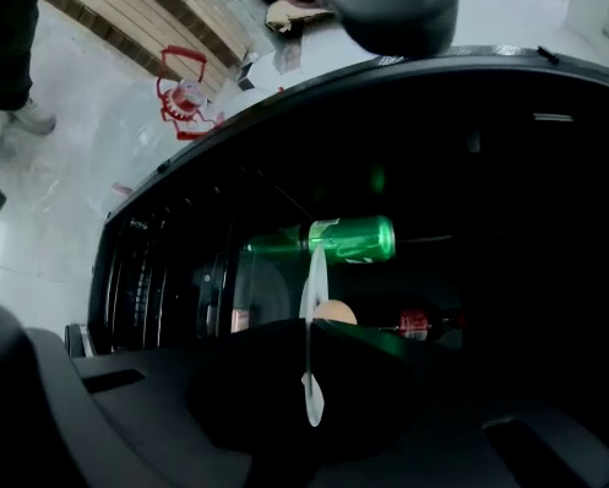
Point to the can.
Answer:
(351,239)

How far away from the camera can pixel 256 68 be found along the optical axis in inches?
40.97

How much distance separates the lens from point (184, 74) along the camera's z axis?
614 millimetres

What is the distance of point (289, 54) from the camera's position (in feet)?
3.232

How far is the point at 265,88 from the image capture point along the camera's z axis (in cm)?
92.4

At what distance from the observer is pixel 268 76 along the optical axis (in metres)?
0.955

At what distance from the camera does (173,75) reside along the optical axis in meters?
0.581

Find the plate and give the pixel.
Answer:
(313,397)

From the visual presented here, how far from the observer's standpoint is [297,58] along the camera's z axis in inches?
37.02

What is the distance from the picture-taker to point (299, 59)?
92.6 centimetres
